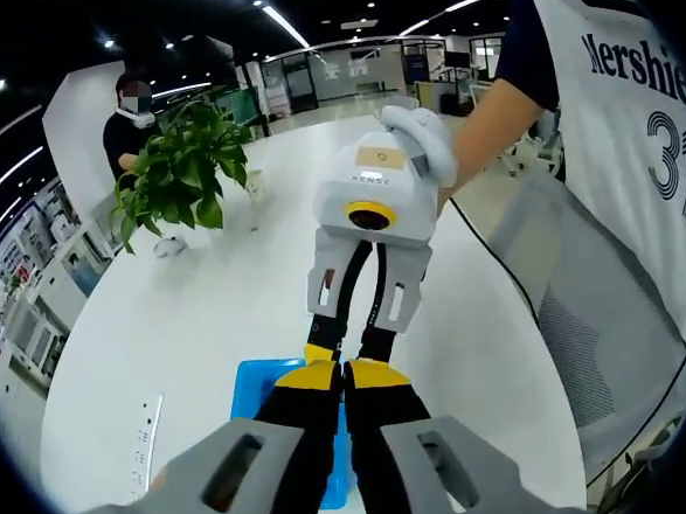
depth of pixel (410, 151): 4.9 inches
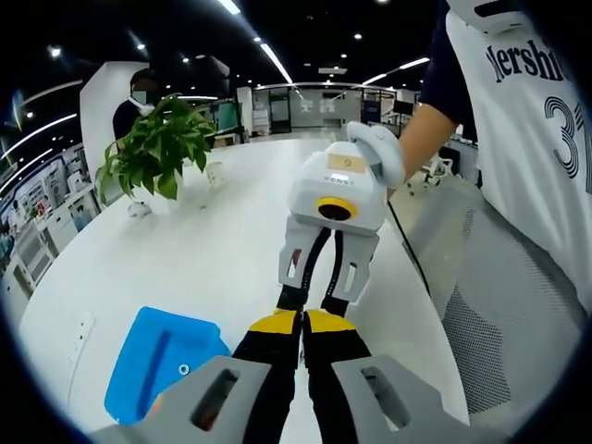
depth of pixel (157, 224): 17.7 inches
